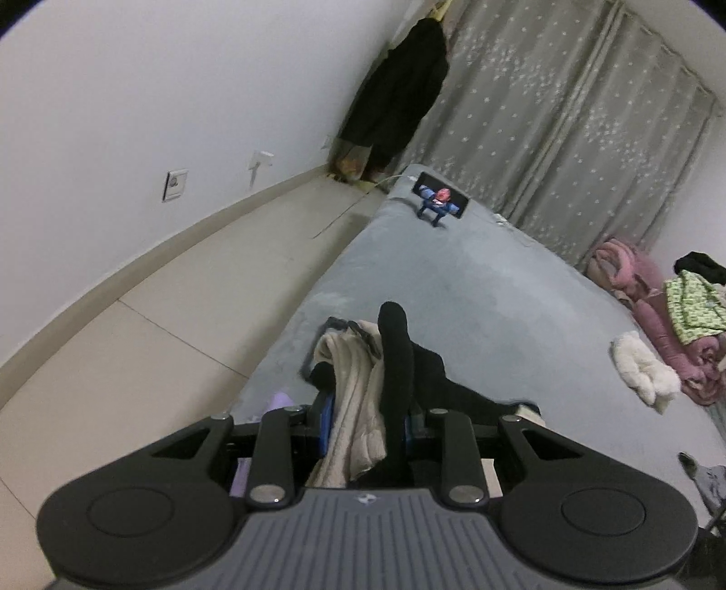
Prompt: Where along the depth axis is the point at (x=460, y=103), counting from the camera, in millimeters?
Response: 2009

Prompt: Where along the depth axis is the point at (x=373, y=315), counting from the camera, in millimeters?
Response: 423

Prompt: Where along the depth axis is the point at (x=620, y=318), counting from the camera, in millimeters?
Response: 1287

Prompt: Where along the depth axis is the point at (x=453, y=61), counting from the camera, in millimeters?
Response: 1852

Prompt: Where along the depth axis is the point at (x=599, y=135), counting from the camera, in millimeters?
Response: 1829

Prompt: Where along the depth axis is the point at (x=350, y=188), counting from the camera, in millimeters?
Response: 2287

